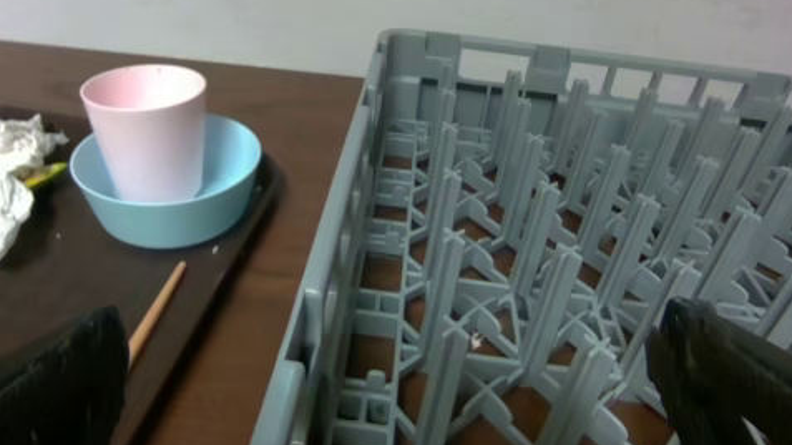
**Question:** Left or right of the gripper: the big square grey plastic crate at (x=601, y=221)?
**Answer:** right

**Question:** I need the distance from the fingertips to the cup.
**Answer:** 26.1 cm

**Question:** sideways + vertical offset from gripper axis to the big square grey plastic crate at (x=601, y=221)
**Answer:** 14.7 cm right / 12.1 cm down

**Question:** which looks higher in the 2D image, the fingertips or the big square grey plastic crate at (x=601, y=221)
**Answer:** the big square grey plastic crate at (x=601, y=221)

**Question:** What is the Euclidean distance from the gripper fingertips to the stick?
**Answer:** 23.1 cm

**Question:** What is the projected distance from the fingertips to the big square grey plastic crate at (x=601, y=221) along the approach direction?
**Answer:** 23.7 cm

